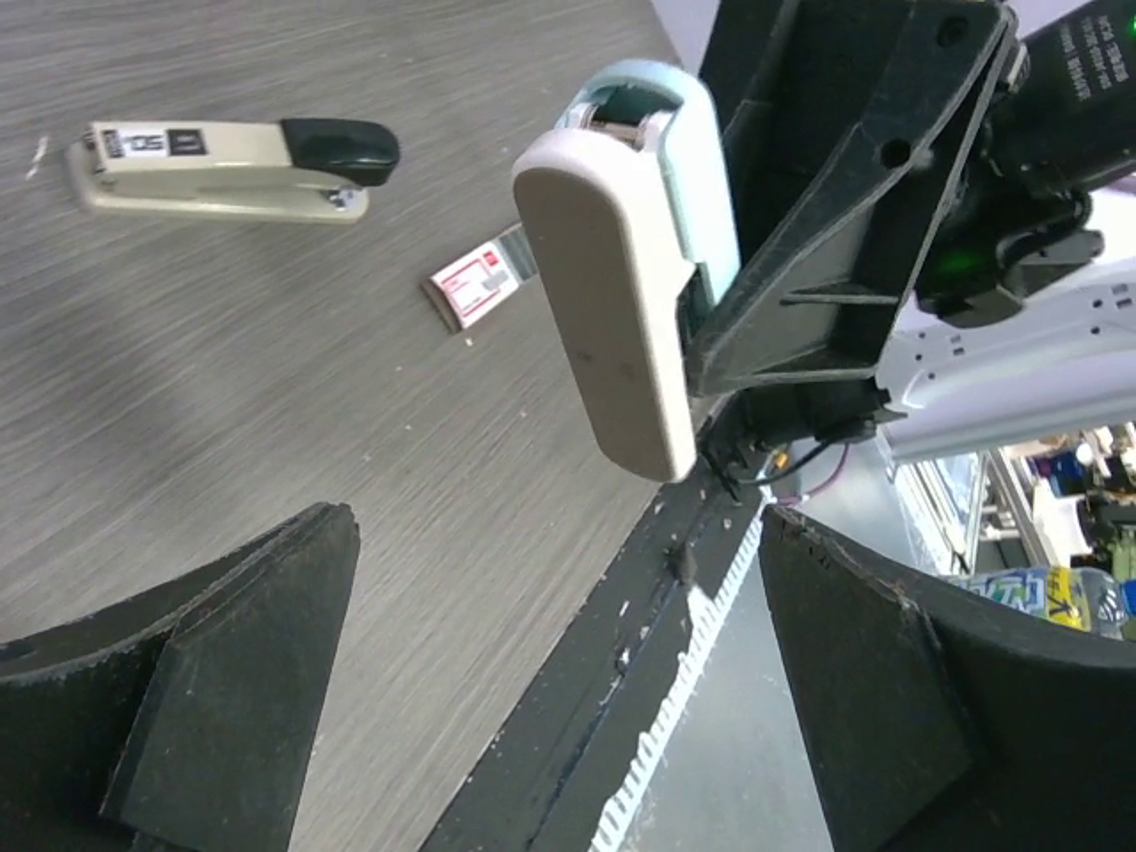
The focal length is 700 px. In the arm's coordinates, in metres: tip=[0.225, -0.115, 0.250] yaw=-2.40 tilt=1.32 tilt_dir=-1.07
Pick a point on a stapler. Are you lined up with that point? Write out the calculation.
Stapler: at (293, 169)
Going straight down, the gripper lands at: (192, 604)
Offset right in the image ≈ -0.003 m
Offset up in the image ≈ 0.208 m
Image right, in the arm's axes = (cos(yaw), sin(yaw)) = (cos(-2.40), sin(-2.40)) = (-0.737, -0.675)
Image up, in the arm's axes = (-sin(yaw), cos(yaw)) = (0.675, -0.737)
Move = offset right × image right + offset up × image up = -0.003 × (-0.737, -0.675) + 0.208 × (0.675, -0.737) = (0.143, -0.151) m
New position = tip + move = (0.225, -0.115) + (0.143, -0.151) = (0.368, -0.266) m
Length of the move = √(0.143² + (-0.151)²) = 0.208 m
Lined up (within 0.02 m)? 0.208 ≥ 0.02, so no
